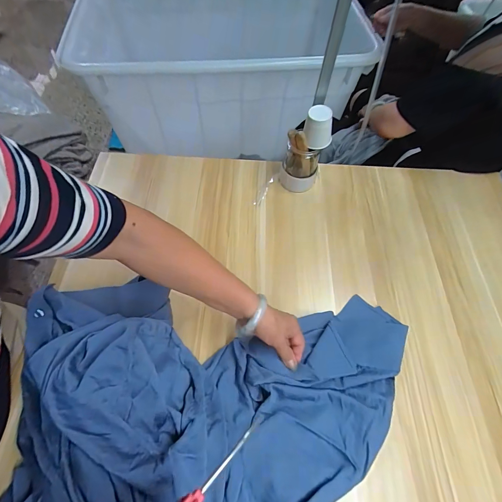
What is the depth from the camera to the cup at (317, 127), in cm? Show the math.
Edges: (318, 104), (316, 150)
Physical span across the view ≈ 9.0 cm
Span in pixels = √((318 - 316)² + (150 - 104)²) = 46 px
Focal length ≈ 290 px
Distance = focal length × physical span / span in pixels = 290 × 9.0 / 46 = 56.7 cm
